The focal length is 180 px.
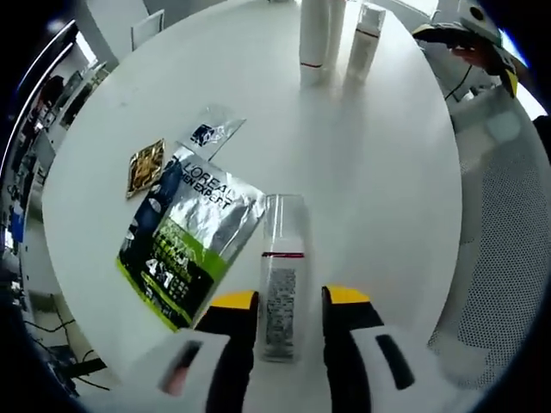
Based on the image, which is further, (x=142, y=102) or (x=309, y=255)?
(x=142, y=102)

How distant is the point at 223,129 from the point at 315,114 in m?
0.101

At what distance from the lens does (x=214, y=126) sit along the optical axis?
0.590ft

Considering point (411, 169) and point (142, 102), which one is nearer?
point (411, 169)

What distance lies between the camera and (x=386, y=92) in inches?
7.40

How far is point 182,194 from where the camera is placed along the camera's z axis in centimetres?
15.6

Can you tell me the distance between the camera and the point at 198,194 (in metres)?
0.155

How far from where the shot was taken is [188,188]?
15.7 centimetres

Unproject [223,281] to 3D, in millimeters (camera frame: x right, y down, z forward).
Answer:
(-46, 62, 135)

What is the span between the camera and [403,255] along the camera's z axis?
0.432 ft

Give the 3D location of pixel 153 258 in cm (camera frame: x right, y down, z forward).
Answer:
(-12.2, 5.1, 14.0)

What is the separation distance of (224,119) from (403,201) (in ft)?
0.679

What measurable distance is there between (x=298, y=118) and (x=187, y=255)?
17.3 cm

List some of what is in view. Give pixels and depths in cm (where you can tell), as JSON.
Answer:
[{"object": "white round table", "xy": [379, 172], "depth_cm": 15.4}, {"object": "red band", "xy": [283, 255]}]

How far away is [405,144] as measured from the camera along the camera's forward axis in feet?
0.533

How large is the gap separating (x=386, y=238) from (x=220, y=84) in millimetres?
272

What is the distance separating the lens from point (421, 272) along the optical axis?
0.125 meters
